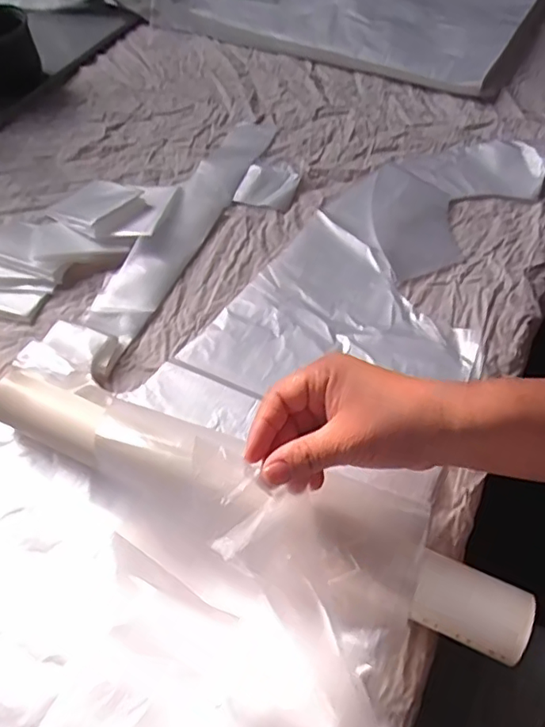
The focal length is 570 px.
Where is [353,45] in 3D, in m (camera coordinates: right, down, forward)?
(0.097, -0.380, 0.679)

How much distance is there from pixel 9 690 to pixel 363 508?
0.739 feet

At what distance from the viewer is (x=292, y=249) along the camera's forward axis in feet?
1.68

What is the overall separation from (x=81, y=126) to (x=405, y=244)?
395 millimetres

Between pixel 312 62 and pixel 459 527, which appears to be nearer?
pixel 459 527

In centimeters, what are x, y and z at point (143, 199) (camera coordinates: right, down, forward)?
(-12.1, -15.5, 53.6)

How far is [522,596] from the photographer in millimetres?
312

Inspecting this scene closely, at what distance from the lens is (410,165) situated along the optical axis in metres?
0.56

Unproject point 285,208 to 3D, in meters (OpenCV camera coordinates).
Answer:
(0.013, -0.149, 0.546)

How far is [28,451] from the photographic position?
40.7cm

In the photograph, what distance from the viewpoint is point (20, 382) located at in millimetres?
406

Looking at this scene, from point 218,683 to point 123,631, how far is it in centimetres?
6.5

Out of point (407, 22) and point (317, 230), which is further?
point (407, 22)

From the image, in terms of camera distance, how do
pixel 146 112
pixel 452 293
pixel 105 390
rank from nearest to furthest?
pixel 105 390
pixel 452 293
pixel 146 112

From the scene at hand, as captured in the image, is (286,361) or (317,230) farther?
(317,230)

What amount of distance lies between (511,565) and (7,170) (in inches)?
25.05

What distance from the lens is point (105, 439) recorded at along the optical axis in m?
0.37

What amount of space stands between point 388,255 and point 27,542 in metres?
0.36

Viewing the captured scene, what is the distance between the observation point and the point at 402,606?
0.32 metres

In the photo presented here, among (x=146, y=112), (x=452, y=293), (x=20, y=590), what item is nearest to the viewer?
(x=20, y=590)

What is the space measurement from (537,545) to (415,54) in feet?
1.81

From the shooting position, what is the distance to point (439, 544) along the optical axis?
363mm

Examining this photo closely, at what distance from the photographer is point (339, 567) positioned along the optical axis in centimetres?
32.3
